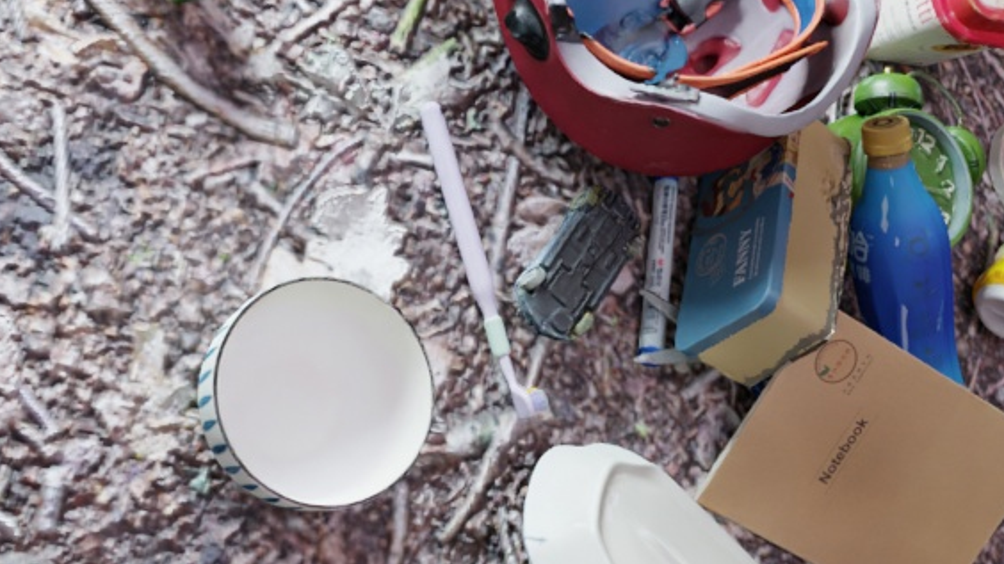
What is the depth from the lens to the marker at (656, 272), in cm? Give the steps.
Edge pixels: (664, 177), (653, 366)
True size across the line of sight ≈ 11.7 cm
Apparent size = √((664 - 653)² + (366 - 177)²) = 189 px
Focal length ≈ 1630 px
Depth = focal length · true size / apparent size = 1630 · 11.7 / 189 = 100.9 cm
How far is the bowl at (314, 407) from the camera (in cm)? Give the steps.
Edge pixels: (197, 393), (433, 393)
True size across the line of sight ≈ 12.0 cm
Apparent size = 433 - 197 = 236 px
Depth = focal length · true size / apparent size = 1630 · 12.0 / 236 = 82.9 cm
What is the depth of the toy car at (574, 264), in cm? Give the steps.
Edge pixels: (624, 201), (530, 331)
True size across the line of sight ≈ 9.4 cm
Apparent size = √((624 - 530)² + (331 - 201)²) = 160 px
Depth = focal length · true size / apparent size = 1630 · 9.4 / 160 = 95.8 cm
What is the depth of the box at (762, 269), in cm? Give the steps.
Edge pixels: (794, 132), (752, 385)
True size across the line of sight ≈ 15.6 cm
Apparent size = √((794 - 752)² + (385 - 132)²) = 256 px
Depth = focal length · true size / apparent size = 1630 · 15.6 / 256 = 99.3 cm
